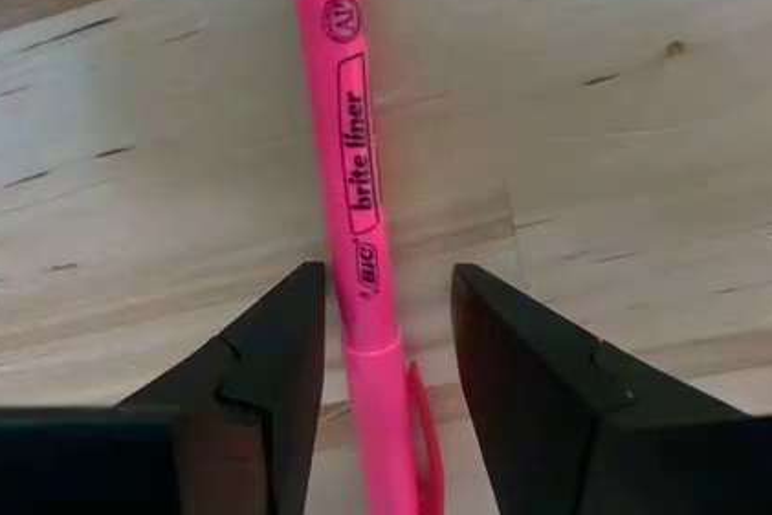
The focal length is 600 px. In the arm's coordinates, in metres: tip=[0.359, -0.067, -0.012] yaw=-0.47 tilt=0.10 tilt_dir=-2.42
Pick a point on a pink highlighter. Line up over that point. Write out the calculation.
Pink highlighter: pixel (345, 94)
Spot straight below the gripper: (400, 293)
Gap right in the image ≈ -0.010 m
Gap up in the image ≈ 0.039 m
Image right, in the arm's axes = (cos(yaw), sin(yaw)) = (cos(-0.47), sin(-0.47)) = (0.892, -0.453)
Image up, in the arm's axes = (-sin(yaw), cos(yaw)) = (0.453, 0.892)
Move = gap right · image right + gap up · image up = -0.010 · (0.892, -0.453) + 0.039 · (0.453, 0.892) = (0.009, 0.039) m
Target = tip + move = (0.359, -0.067) + (0.009, 0.039) = (0.368, -0.028) m
Distance to move = √(0.009² + 0.039²) = 0.040 m
Already lined up (within 0.02 m)? 0.040 ≥ 0.02, so no
